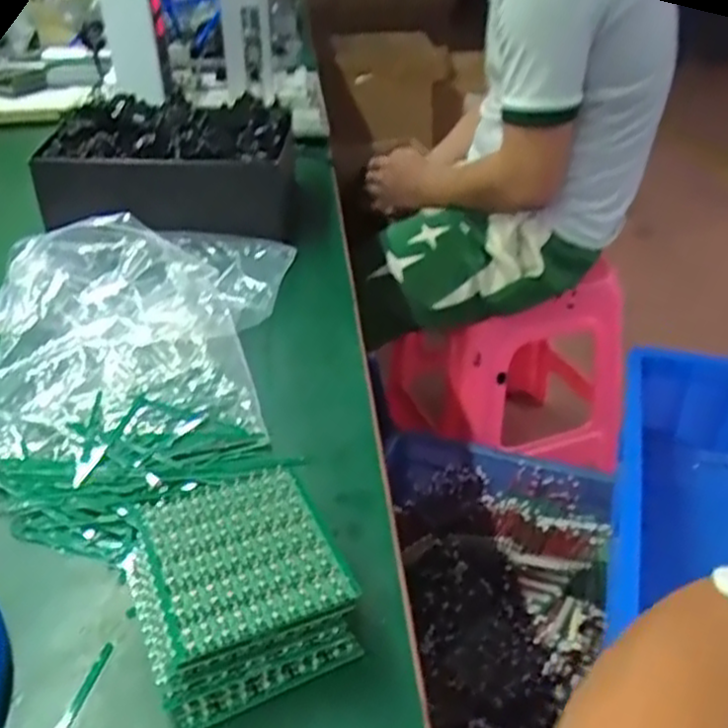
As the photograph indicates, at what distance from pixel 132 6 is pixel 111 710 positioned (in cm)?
85.1

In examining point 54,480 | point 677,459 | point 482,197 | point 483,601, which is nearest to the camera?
point 54,480

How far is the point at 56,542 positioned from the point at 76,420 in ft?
0.327

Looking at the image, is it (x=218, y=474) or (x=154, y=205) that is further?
(x=154, y=205)

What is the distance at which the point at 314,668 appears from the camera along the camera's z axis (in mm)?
362

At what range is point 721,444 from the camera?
1.081 m

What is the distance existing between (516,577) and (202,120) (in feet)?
2.164

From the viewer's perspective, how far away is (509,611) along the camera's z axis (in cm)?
88.5

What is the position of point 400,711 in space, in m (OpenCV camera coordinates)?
(0.017, 0.160, 0.353)

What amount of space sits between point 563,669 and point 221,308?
57.3 centimetres

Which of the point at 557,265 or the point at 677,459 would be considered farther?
the point at 557,265

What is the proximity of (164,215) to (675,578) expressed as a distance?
936 millimetres

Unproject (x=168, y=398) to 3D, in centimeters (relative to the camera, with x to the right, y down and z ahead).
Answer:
(-13.5, 2.4, 53.0)

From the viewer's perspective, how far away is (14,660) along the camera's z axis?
1.217 feet

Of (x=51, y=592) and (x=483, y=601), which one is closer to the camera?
(x=51, y=592)

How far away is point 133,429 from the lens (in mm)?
499

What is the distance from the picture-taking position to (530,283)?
116.8 centimetres

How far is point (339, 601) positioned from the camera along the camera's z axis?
0.341 metres

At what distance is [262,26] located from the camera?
107.3 centimetres

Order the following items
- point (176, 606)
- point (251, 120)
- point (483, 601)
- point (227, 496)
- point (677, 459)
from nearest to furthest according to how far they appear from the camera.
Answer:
point (176, 606)
point (227, 496)
point (251, 120)
point (483, 601)
point (677, 459)

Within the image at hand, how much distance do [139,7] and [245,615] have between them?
84.2 cm

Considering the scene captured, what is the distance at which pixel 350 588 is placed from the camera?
13.58 inches

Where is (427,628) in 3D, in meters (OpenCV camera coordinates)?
(0.072, 0.303, 0.875)
